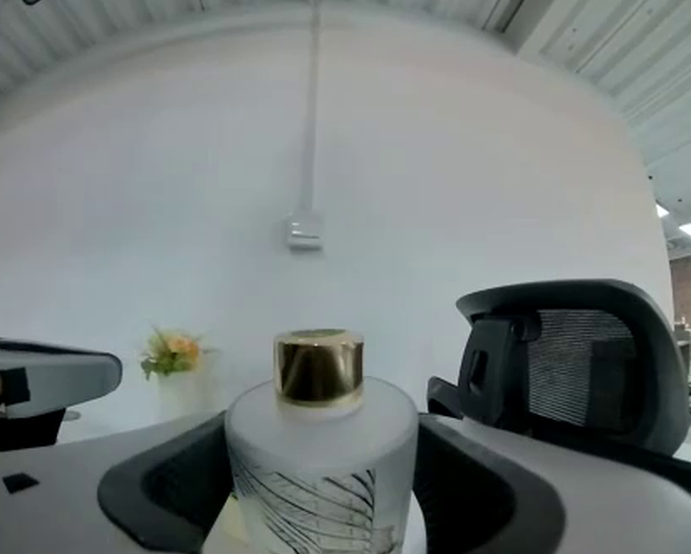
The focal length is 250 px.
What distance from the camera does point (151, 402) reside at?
1.728 feet

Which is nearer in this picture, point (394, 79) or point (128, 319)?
point (128, 319)

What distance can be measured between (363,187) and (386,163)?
0.117 meters

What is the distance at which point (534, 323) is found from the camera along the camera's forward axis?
0.231 m

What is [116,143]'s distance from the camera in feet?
2.105

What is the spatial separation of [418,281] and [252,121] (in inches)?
27.97

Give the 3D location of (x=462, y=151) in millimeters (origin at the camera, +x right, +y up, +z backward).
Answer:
(406, 429, -789)

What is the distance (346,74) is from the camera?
789mm

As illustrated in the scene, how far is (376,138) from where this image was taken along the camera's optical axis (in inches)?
29.43

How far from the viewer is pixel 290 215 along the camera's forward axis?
2.181 feet

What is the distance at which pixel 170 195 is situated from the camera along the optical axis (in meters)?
0.634

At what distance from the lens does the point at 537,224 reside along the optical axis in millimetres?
787

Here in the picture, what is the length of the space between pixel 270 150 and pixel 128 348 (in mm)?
711

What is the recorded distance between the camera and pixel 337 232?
2.211ft

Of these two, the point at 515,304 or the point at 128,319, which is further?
the point at 128,319

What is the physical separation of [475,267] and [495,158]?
1.455ft

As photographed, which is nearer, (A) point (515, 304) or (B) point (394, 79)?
(A) point (515, 304)

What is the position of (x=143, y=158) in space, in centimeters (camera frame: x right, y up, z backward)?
(-66.0, 39.8, -64.4)

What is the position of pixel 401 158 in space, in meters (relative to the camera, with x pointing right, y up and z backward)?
(0.179, 0.369, -0.745)

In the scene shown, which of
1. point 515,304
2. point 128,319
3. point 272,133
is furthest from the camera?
point 272,133

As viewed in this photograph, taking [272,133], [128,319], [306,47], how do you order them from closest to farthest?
[128,319], [272,133], [306,47]

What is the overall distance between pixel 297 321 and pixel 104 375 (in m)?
0.508

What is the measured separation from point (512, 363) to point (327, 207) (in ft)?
1.888
